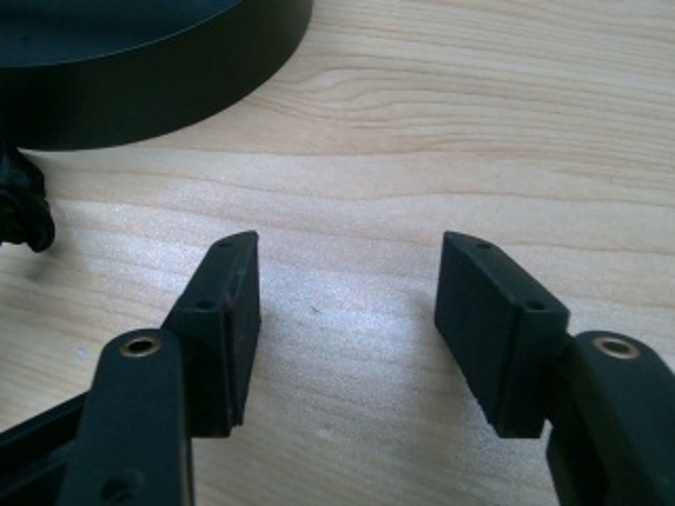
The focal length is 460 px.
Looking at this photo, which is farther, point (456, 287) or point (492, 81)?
point (492, 81)

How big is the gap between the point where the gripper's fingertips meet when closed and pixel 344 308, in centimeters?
0.7

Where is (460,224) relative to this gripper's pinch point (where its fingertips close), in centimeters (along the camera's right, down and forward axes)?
(3.1, -1.4, 1.3)

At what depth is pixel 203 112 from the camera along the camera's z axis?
0.138m

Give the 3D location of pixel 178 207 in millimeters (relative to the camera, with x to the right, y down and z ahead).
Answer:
(-44, -13, 125)

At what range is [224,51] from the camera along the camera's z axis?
127 millimetres

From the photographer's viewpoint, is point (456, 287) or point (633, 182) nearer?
point (456, 287)

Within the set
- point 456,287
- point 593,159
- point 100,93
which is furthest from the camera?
point 593,159

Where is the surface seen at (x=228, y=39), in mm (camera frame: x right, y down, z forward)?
(-30, -60, 125)

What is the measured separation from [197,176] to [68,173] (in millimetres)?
38

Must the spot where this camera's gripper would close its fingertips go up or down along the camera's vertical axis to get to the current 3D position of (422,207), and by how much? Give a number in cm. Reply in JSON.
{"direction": "up", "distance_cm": 1.9}

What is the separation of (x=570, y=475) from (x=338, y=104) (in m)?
0.117

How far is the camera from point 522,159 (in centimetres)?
13.8

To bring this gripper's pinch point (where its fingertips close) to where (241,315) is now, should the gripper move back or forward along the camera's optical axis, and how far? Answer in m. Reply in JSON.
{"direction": "back", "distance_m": 0.036}

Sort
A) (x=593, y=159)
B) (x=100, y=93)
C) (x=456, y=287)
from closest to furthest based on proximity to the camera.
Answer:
1. (x=456, y=287)
2. (x=100, y=93)
3. (x=593, y=159)

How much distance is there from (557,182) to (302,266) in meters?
0.078

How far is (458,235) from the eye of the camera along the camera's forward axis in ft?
0.311

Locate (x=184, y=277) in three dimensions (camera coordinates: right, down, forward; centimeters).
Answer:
(-3.9, 0.6, 11.5)

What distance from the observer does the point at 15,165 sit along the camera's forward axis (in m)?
0.114

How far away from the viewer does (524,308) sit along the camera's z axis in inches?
2.66

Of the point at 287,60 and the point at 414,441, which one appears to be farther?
the point at 287,60

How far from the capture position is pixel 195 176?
13.0cm

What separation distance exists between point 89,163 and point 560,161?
0.456 ft

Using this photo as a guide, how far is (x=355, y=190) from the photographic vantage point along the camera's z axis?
0.130 meters

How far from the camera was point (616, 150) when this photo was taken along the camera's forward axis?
142mm

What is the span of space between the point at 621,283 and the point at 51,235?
5.67 inches

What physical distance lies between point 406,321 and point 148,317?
0.062 m
